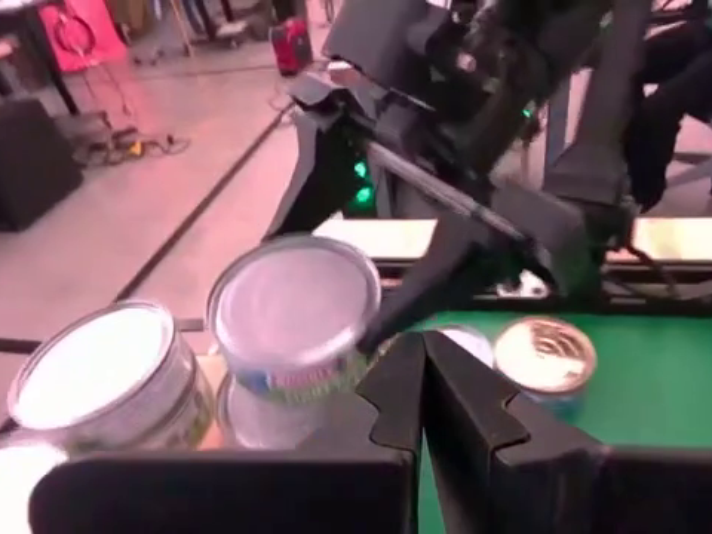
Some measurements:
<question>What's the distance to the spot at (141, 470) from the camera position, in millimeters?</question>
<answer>About 35 mm.</answer>
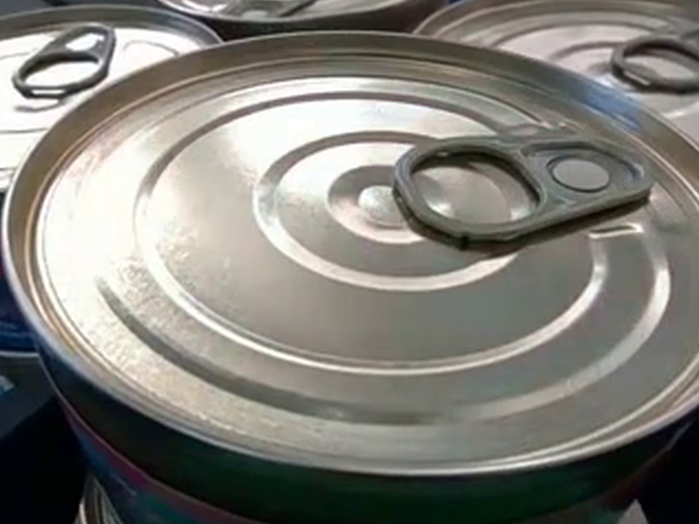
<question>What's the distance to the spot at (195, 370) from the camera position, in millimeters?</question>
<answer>About 75 mm.</answer>
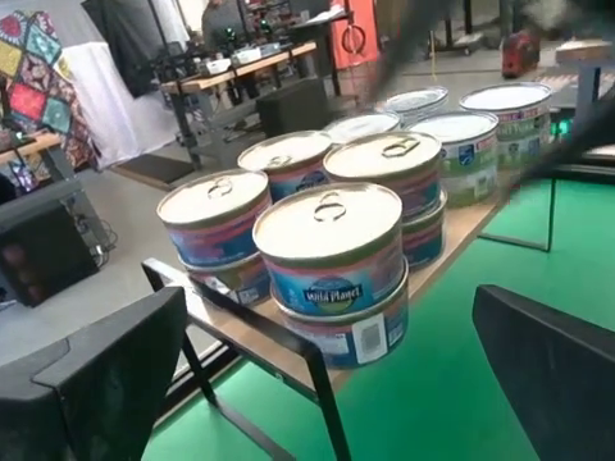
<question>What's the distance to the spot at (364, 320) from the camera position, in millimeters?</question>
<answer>About 232 mm.</answer>
